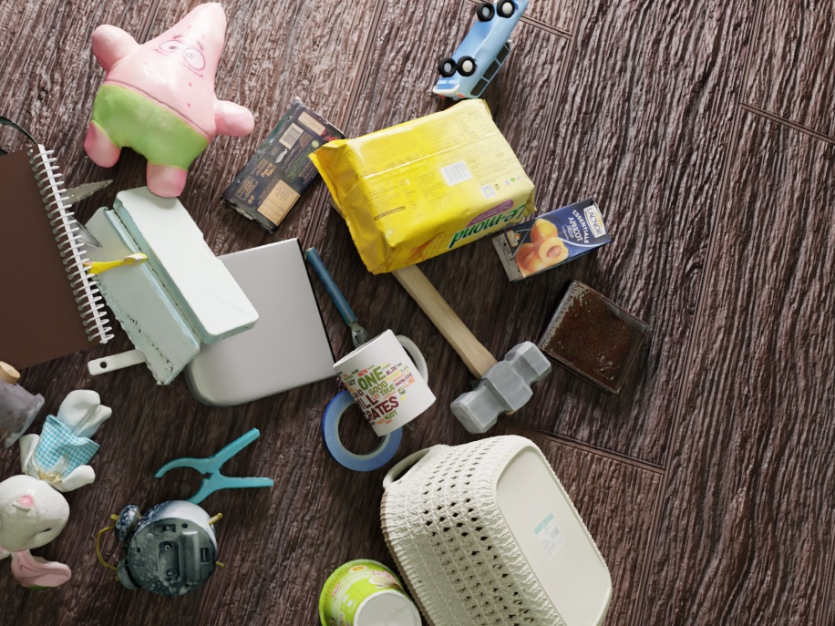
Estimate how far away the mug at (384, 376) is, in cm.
91.3
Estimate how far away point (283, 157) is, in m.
0.951
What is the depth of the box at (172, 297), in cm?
87.7
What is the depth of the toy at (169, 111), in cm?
91.0
